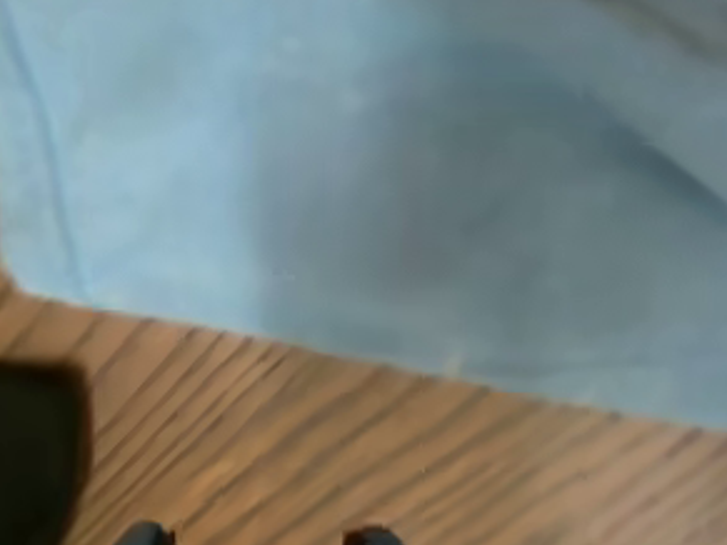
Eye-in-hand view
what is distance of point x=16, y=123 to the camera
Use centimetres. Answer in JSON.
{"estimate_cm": 17.7}
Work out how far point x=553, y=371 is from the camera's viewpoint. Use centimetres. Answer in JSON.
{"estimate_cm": 19.6}
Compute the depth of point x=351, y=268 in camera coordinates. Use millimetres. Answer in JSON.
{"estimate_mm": 188}
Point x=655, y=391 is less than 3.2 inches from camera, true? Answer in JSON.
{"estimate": false}
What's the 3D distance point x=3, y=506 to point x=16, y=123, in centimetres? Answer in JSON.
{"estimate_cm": 9.8}
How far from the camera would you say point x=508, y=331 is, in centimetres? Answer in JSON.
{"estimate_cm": 19.3}
